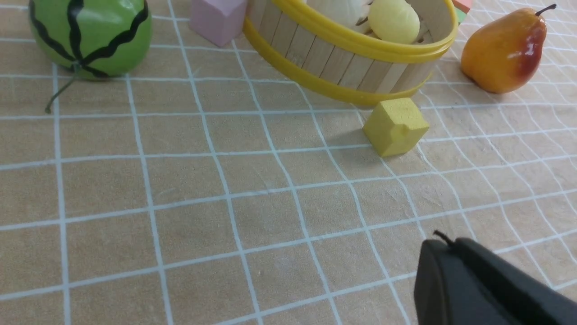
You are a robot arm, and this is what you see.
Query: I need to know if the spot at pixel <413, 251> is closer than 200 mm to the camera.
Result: No.
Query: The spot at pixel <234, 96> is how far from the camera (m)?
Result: 0.334 m.
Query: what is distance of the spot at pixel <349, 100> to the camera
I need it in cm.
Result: 37.7 cm.
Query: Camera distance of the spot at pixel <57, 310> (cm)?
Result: 20.4 cm.
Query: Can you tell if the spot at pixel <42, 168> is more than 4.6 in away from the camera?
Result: Yes.
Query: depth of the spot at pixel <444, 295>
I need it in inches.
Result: 3.5 in.
